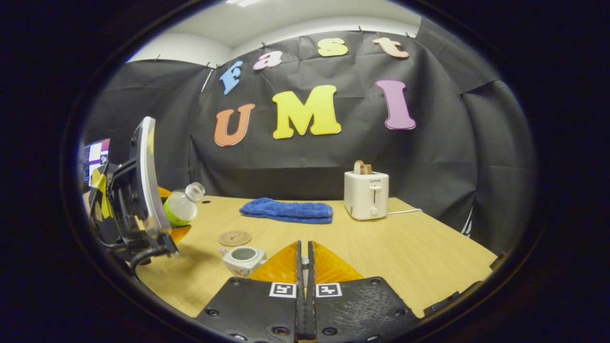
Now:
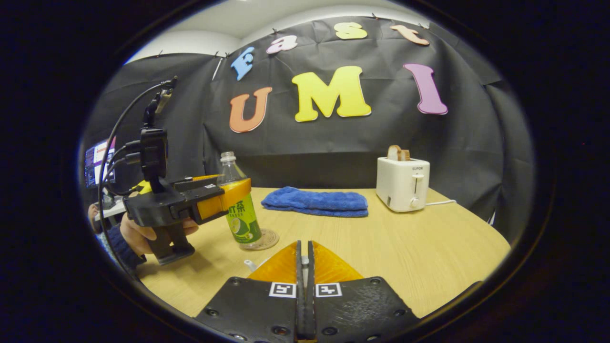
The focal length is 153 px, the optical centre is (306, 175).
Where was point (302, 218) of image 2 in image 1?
[273, 224]
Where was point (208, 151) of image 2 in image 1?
[194, 162]
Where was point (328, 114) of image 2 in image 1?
[302, 132]
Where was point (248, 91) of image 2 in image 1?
[233, 106]
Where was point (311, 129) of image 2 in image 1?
[287, 146]
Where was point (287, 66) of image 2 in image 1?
[269, 84]
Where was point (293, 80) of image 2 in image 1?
[274, 98]
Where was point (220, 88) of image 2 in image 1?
[208, 101]
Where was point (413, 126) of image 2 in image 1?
[380, 142]
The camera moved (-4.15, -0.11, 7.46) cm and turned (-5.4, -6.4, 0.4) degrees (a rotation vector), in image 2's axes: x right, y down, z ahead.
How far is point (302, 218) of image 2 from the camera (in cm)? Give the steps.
In image 1: (273, 224)
Lens distortion: too large to triangulate
Depth ≈ 41.8 cm
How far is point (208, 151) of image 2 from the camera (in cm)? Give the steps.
In image 1: (194, 162)
Lens distortion: too large to triangulate
Depth ≈ 96.1 cm
